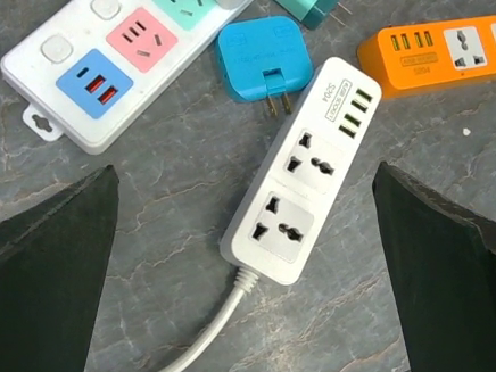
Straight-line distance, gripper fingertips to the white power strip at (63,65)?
Approximately 193 millimetres.
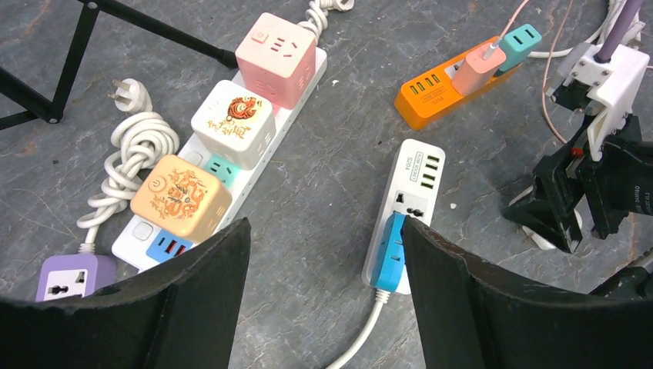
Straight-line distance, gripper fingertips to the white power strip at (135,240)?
Approximately 247 millimetres.
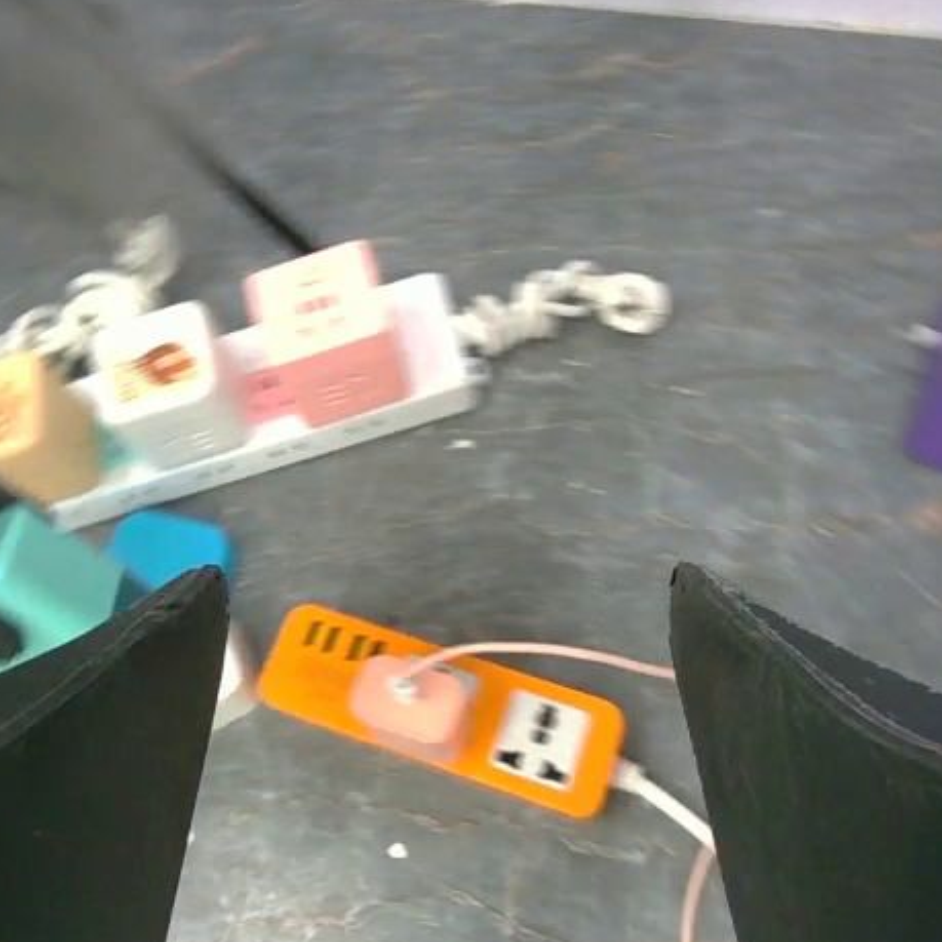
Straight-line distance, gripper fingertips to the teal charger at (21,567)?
Approximately 116 millimetres.
